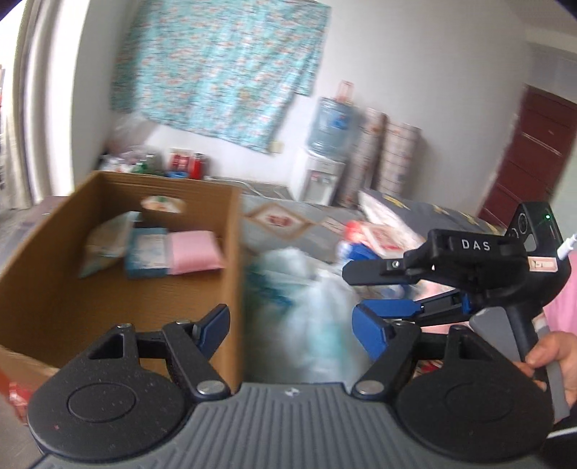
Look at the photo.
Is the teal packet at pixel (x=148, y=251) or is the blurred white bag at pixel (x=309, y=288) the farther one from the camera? teal packet
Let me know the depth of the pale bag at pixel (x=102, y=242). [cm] 36.1
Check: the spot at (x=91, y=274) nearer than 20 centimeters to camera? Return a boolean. False
